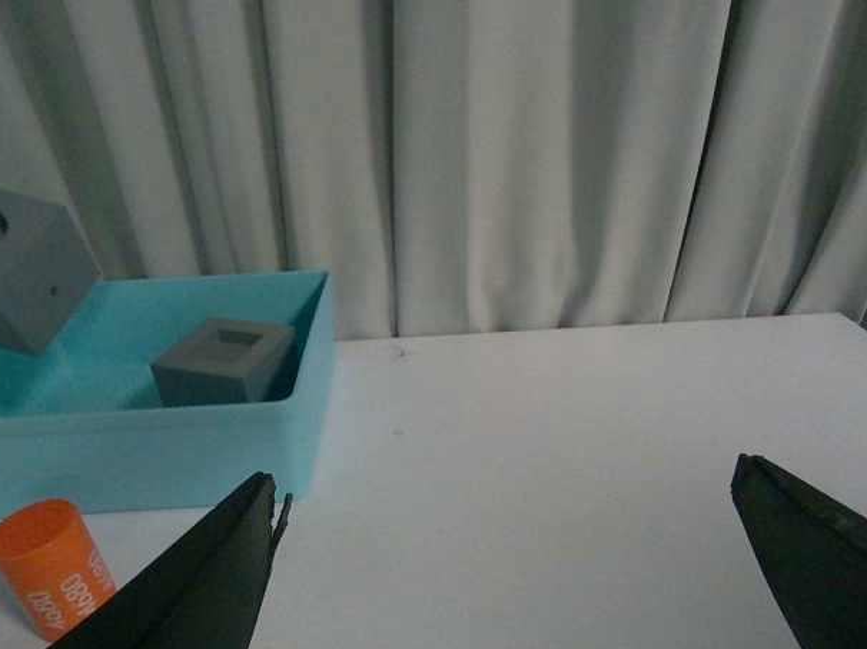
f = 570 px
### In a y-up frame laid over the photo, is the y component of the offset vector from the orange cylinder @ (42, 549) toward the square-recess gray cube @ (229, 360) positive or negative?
Positive.

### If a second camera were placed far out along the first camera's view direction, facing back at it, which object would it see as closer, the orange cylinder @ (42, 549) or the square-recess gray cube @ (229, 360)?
The square-recess gray cube.

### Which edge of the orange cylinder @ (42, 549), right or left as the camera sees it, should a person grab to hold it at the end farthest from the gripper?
Left.

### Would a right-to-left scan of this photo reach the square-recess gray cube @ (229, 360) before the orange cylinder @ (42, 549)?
Yes.

